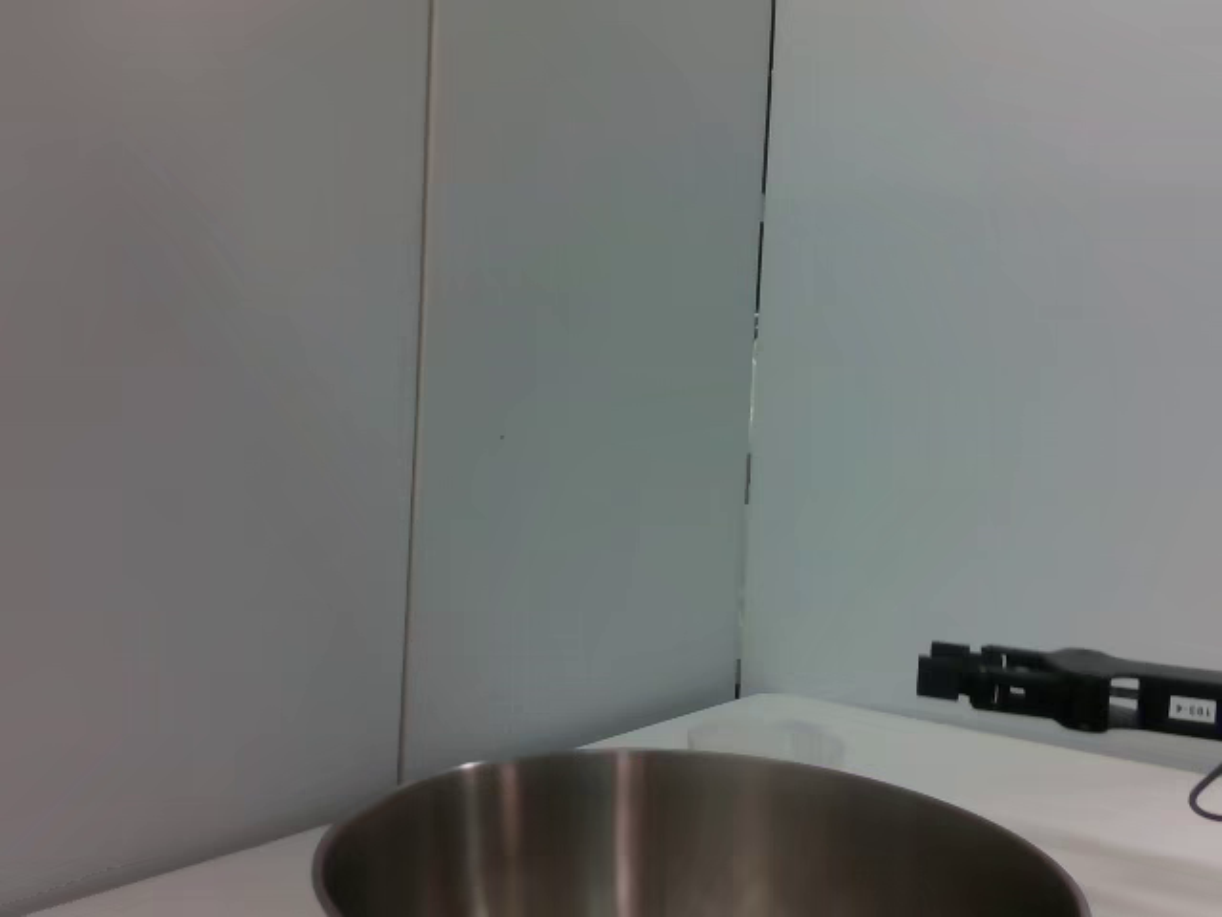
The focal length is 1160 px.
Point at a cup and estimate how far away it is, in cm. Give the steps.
Position in the image: (764, 732)
Edges: (694, 728), (842, 747)
Apparent span = √((842 − 694)² + (747 − 728)²) = 149 px
Physical span ≈ 9.9 cm
Distance = focal length × physical span / apparent span = 1160 × 9.9 / 149 = 77.1 cm
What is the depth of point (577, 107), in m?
0.751
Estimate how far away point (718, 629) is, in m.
0.943
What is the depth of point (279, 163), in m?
0.571
